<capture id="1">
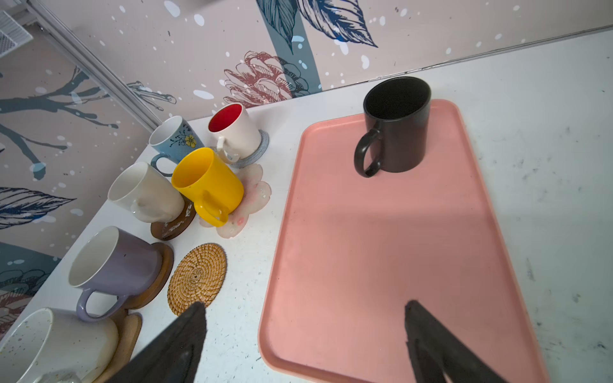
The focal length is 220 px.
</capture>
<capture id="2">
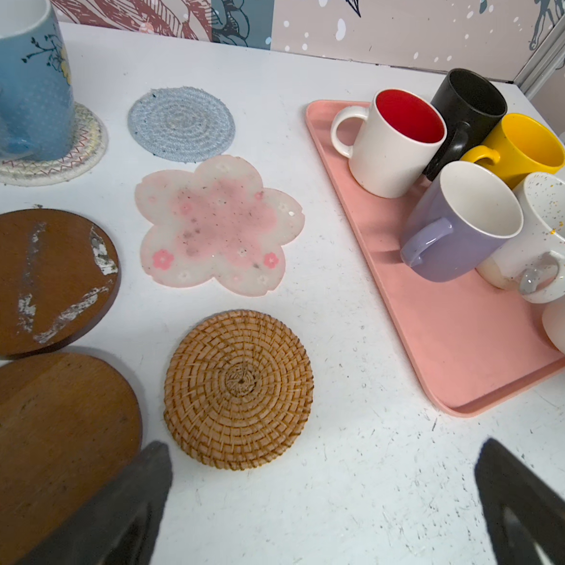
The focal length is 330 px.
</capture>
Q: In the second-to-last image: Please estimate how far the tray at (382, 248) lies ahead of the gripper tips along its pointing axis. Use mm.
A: The gripper's remaining advance to be level with the tray at (382, 248) is 151 mm.
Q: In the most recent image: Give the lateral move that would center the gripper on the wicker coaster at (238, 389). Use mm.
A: Lining my fingers up with the wicker coaster at (238, 389) takes a sideways move of 59 mm left.
